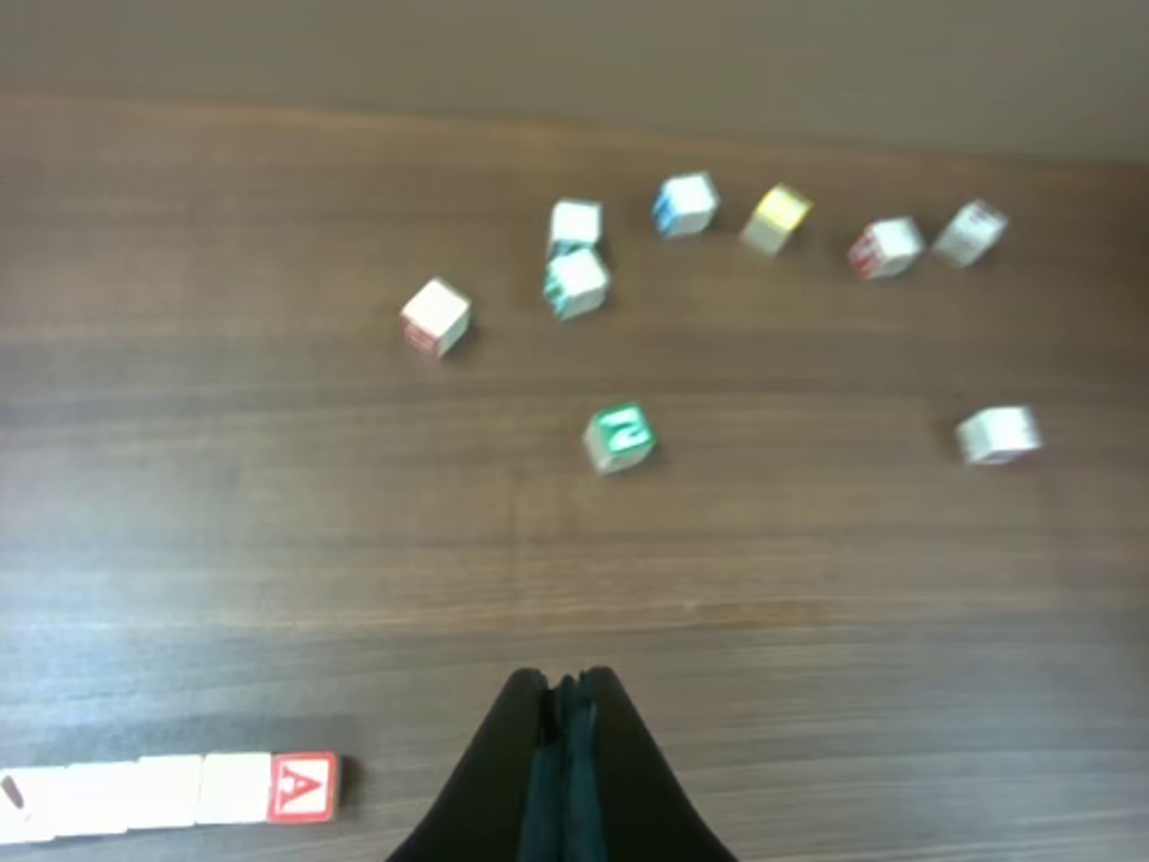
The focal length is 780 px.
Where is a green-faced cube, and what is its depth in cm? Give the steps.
Location: (618, 439)
Edge pixels: (586, 448), (650, 427)
Span in the image = √((650 - 586)² + (448 - 427)²) = 67 px
Physical span ≈ 4.2 cm
Depth = focal length × physical span / span in the image = 780 × 4.2 / 67 = 48.9 cm
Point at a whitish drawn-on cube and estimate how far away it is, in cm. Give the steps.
Location: (436, 312)
Edge pixels: (411, 342), (459, 294)
Span in the image = √((459 - 411)² + (342 - 294)²) = 68 px
Physical span ≈ 4.3 cm
Depth = focal length × physical span / span in the image = 780 × 4.3 / 68 = 49.3 cm
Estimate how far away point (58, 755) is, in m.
0.383
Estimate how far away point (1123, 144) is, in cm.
66.1
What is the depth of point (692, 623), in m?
0.458
